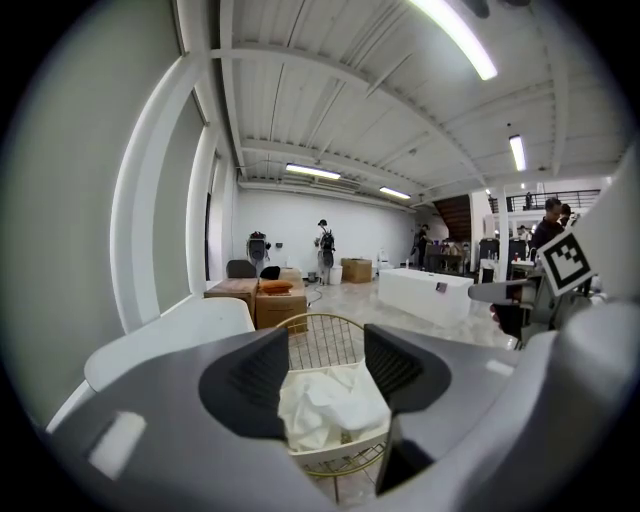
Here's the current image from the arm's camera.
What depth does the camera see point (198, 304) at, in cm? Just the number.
94.8
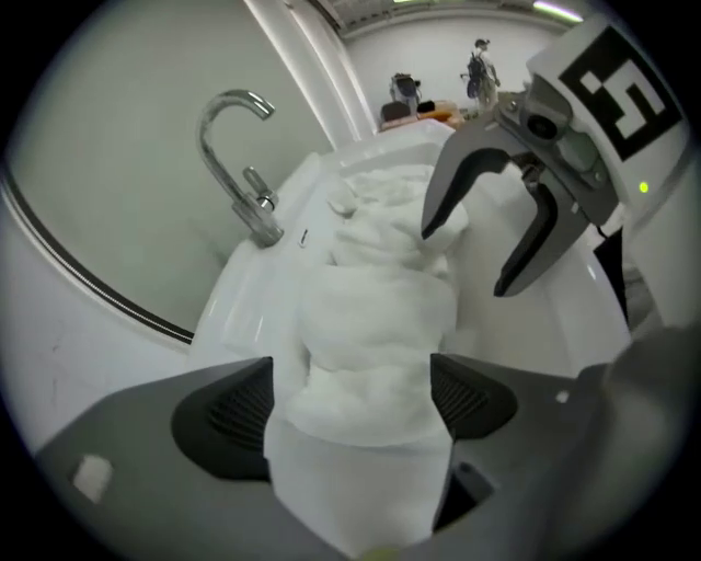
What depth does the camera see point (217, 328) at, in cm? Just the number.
21.9
